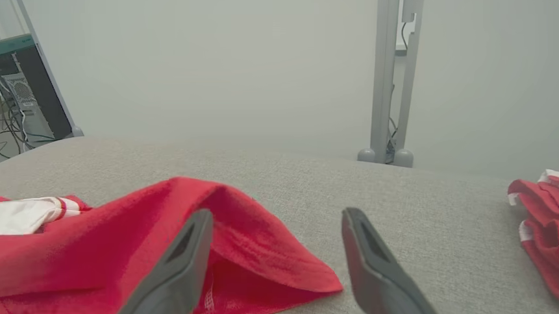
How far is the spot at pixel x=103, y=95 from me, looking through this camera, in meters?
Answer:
About 0.971 meters
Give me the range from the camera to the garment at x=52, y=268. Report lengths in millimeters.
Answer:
About 174 millimeters
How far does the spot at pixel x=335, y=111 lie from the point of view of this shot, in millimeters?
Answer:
About 711 millimeters
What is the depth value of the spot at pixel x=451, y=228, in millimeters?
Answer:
About 273 millimeters
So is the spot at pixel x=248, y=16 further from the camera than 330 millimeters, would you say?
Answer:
Yep
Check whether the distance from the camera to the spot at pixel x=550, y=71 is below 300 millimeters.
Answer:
Nope
